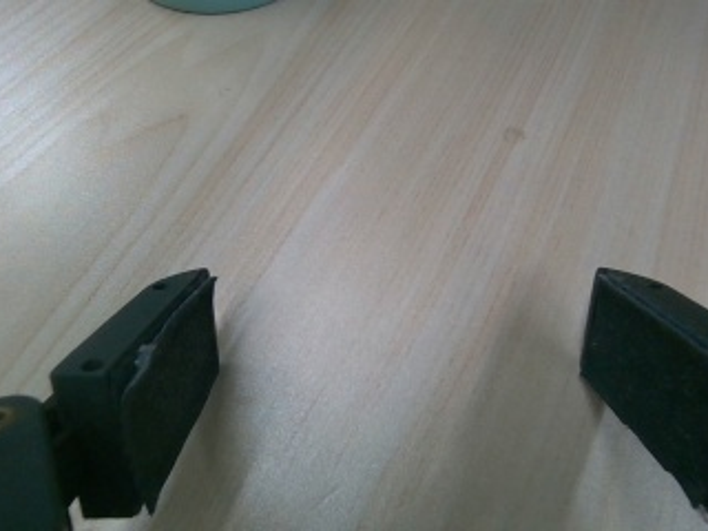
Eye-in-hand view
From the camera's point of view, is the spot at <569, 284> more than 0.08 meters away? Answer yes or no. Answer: Yes.
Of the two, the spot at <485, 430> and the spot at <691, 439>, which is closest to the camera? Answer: The spot at <691, 439>.
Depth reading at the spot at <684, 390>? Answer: Approximately 0.067 meters.
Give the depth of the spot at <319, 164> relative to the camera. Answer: Approximately 0.129 meters.
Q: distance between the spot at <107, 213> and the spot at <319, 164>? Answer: Approximately 0.055 meters.
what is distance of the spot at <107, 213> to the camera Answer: Approximately 0.121 meters.
